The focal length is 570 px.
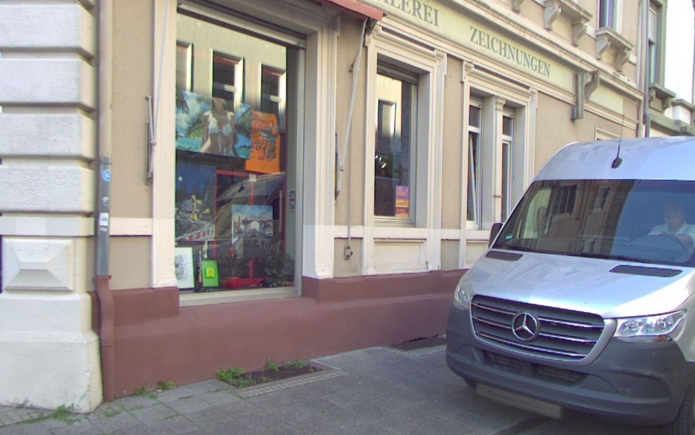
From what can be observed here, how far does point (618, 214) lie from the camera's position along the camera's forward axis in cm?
632

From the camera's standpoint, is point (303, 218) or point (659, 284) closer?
point (659, 284)

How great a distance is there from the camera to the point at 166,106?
5190mm

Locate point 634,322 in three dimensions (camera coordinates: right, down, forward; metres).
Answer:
(2.05, 0.73, 4.16)

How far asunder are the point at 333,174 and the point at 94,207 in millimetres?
2860

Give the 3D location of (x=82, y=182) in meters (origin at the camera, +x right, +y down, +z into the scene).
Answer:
(-2.11, -0.27, 4.46)

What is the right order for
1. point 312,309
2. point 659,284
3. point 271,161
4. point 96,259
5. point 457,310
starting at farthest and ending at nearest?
point 271,161
point 312,309
point 457,310
point 96,259
point 659,284

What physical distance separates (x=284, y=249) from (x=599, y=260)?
3665 millimetres

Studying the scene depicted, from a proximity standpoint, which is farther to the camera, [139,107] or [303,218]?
[303,218]

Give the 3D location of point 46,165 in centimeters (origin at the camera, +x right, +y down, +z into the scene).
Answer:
(-239, -40, 443)

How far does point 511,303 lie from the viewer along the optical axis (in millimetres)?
4620

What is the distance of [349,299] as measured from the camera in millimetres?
6855

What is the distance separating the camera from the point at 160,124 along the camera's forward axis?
509cm

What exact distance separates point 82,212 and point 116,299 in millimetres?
750

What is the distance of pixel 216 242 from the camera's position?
6352 millimetres

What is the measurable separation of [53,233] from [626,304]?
441 centimetres

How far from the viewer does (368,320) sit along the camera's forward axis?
693 cm

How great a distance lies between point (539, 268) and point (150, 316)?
3.37 m

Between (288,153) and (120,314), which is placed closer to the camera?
(120,314)

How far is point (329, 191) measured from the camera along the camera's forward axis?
6733 mm

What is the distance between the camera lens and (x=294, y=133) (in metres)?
6.99

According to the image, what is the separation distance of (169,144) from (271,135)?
181 cm

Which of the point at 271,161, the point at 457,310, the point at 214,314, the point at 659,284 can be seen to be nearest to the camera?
the point at 659,284
